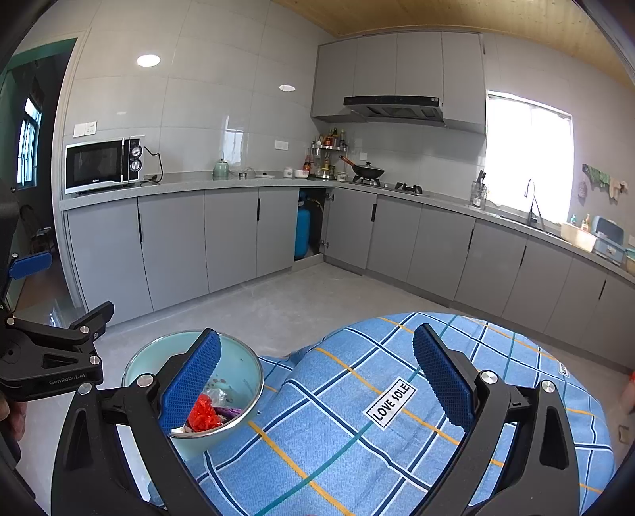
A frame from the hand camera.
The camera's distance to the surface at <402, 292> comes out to 1.93 m.
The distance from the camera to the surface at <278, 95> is 1.97 m.
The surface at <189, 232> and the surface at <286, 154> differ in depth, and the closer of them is the surface at <189, 232>.
